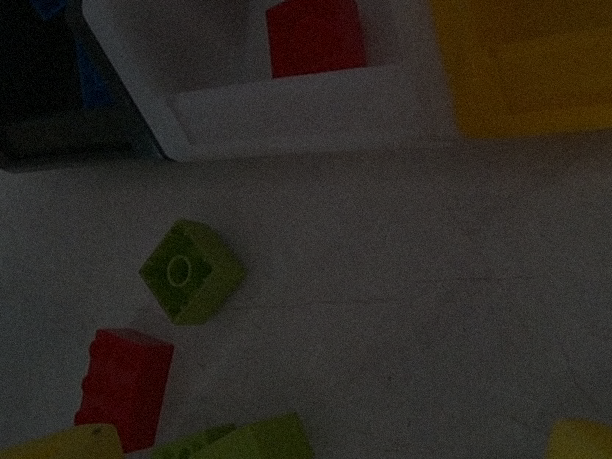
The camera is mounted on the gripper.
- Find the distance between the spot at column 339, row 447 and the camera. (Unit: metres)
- Around 0.216 m
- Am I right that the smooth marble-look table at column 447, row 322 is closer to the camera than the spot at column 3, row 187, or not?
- Yep
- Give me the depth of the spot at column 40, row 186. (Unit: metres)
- Around 0.334 m
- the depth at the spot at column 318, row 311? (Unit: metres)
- Around 0.229 m
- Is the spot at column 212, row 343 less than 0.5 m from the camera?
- Yep
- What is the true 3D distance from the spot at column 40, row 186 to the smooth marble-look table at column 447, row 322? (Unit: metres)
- Around 0.249 m
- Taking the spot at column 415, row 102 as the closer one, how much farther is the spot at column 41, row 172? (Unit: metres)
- Around 0.162 m
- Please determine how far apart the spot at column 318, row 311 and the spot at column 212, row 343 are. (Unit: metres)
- Around 0.055 m
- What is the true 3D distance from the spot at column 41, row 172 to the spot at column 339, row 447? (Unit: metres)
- Around 0.233 m
